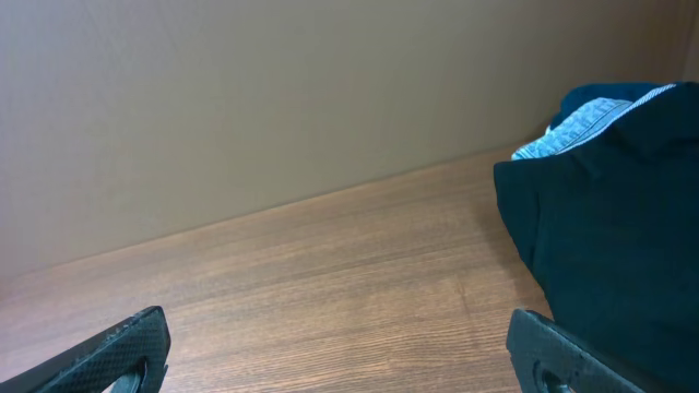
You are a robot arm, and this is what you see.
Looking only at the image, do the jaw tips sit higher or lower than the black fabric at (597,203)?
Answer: lower
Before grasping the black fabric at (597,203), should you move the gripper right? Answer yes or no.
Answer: yes
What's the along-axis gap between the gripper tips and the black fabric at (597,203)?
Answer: ~233 mm
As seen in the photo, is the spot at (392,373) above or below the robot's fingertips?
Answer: below
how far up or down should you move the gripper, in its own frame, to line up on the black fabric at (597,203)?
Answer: down: 76 mm
